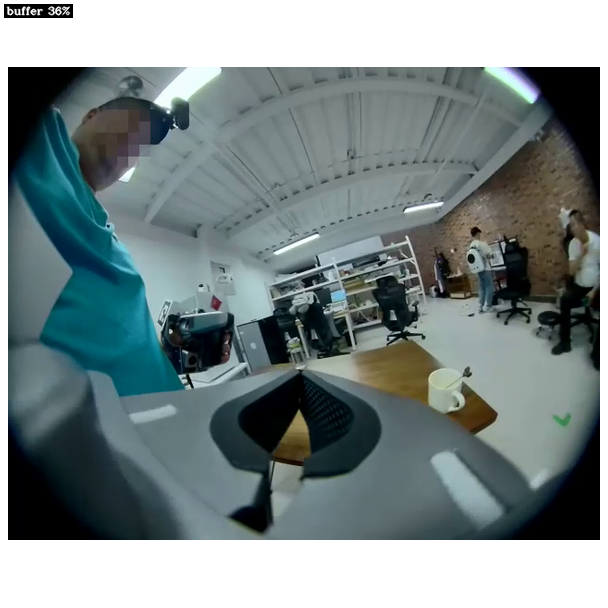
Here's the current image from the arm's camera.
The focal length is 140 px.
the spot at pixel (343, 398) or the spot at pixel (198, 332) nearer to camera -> spot at pixel (343, 398)
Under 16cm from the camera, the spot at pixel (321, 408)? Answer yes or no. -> Yes.
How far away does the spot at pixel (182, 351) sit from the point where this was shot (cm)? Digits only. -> 16.8
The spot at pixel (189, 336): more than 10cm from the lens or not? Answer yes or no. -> Yes.
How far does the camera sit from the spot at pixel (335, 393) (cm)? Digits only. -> 7.0
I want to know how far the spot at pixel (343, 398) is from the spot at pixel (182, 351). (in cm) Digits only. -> 23.5
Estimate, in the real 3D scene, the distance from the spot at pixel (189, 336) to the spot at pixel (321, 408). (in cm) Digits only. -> 20.4
